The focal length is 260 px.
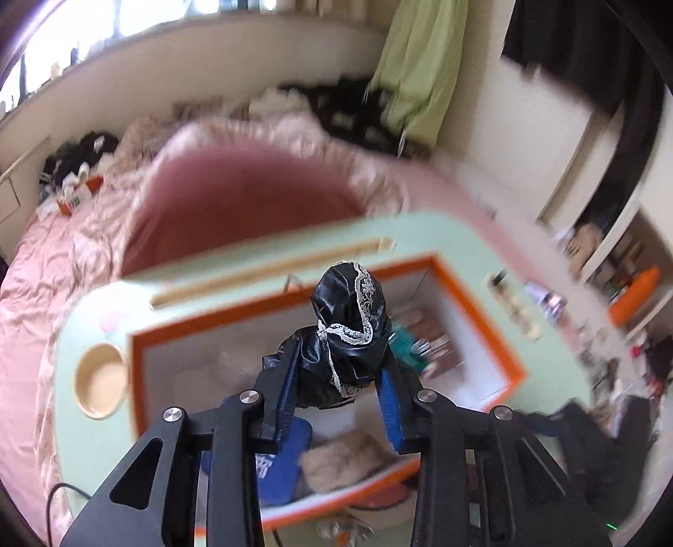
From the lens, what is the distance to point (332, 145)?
0.62m

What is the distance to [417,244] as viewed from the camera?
0.32m

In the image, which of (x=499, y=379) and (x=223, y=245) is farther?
(x=223, y=245)

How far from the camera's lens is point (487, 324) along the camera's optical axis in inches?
6.55

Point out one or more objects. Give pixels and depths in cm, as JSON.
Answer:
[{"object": "open orange box", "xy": [480, 312], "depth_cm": 17.1}]

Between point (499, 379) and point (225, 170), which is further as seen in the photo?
point (225, 170)

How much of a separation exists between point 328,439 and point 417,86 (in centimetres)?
101.6

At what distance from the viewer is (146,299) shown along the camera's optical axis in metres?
0.22

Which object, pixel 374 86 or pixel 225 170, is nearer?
pixel 225 170

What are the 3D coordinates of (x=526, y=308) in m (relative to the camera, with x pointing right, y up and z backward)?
(0.252, -0.036, -0.268)

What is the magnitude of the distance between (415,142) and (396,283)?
3.477 feet

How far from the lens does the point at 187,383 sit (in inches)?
6.64

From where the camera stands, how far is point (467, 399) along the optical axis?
7.27 inches

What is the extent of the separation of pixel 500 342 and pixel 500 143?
2.801 feet

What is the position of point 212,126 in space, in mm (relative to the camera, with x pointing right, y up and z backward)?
(-287, 364, -478)

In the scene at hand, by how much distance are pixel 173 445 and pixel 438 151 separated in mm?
1167

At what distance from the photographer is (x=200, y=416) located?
6.8 centimetres

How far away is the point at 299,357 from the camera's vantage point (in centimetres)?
10.2
